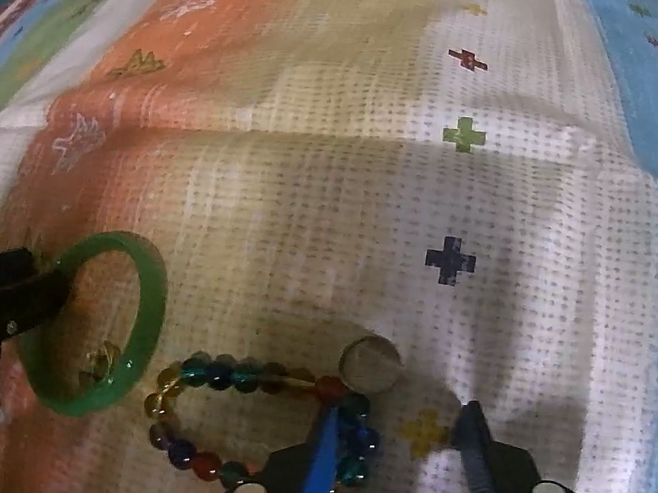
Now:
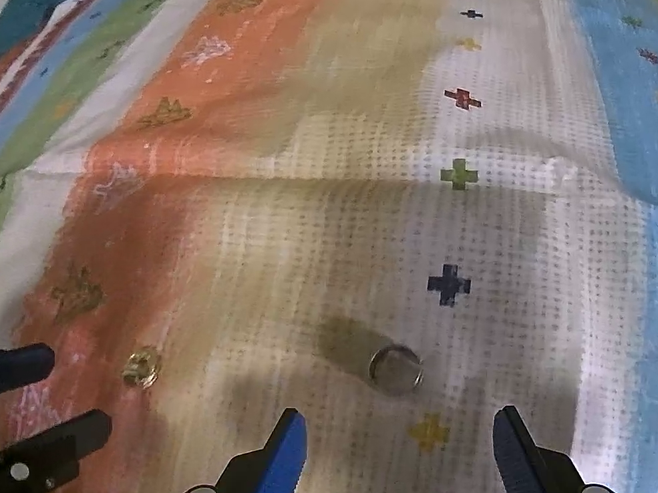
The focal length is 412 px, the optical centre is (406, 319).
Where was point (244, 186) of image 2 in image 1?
[216, 141]
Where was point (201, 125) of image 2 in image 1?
[174, 76]
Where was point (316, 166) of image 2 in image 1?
[300, 119]
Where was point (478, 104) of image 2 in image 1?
[484, 67]
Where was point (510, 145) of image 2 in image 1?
[522, 109]
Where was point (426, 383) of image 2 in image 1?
[421, 374]
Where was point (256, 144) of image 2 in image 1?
[233, 97]
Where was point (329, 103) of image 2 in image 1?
[317, 57]
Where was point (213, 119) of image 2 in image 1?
[188, 72]
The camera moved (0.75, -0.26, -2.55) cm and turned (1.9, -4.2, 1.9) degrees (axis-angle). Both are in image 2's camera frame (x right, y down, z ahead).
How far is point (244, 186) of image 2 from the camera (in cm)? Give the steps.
Same point in image 1: (216, 141)
Lens distortion: too large to triangulate
Depth: about 18.0 cm
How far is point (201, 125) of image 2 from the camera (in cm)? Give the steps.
Same point in image 1: (174, 76)
Lens distortion: too large to triangulate
Depth: about 20.0 cm
